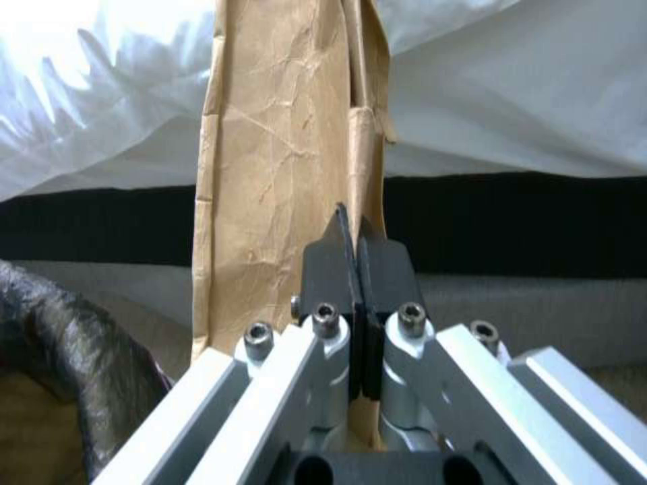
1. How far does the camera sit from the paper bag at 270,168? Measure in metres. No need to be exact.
roughly 0.18 metres
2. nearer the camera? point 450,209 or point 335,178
point 335,178
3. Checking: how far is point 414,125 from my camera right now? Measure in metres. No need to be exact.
roughly 0.33 metres
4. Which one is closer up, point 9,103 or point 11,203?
point 9,103
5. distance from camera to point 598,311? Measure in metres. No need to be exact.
roughly 0.43 metres
